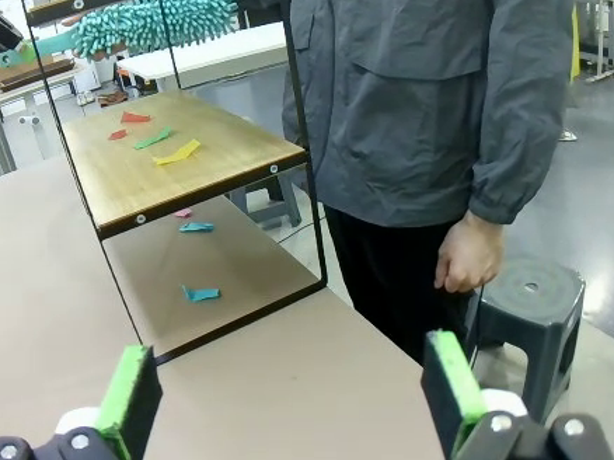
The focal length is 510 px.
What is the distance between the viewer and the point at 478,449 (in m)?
0.088

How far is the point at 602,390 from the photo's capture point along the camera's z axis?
3.812 ft

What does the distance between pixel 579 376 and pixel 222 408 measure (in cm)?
118.9

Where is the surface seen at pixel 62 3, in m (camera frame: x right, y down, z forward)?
(-0.171, -0.160, 0.302)

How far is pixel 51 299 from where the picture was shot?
1.912 ft

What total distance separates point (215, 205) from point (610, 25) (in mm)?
3994

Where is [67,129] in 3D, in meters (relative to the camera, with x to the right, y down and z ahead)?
(-0.339, -0.141, 0.651)

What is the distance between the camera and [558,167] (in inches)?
88.12

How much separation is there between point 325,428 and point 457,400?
1.001ft

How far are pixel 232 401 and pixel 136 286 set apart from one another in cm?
23.3

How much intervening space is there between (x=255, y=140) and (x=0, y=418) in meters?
0.386

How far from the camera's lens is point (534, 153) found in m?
0.494

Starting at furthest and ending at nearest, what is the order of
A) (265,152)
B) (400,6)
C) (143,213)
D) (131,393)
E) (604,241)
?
(604,241) → (400,6) → (265,152) → (143,213) → (131,393)

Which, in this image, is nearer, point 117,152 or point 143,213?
point 143,213

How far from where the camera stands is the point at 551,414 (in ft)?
3.780

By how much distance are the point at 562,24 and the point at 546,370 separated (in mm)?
845

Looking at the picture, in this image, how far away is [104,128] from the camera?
626mm

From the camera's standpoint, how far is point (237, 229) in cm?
67.9

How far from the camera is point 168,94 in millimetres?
730

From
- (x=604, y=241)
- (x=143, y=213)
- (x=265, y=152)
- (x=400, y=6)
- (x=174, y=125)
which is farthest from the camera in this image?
(x=604, y=241)

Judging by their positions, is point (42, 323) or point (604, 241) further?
point (604, 241)

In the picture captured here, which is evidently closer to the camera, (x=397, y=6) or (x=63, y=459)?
(x=63, y=459)

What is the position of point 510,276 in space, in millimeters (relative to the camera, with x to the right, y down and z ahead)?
(507, 119, 1182)
